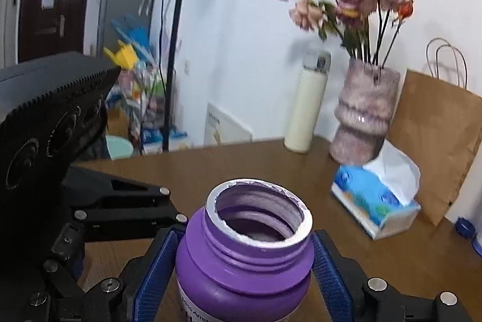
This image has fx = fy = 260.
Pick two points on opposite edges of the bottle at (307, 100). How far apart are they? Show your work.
Physical size ≈ 5.9 cm
Edges: (295, 97), (321, 104)
Size in pixels = √((321 − 295)² + (104 − 97)²) = 27 px
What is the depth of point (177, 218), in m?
0.15
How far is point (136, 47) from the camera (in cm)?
198.9
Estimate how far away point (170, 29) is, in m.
1.79
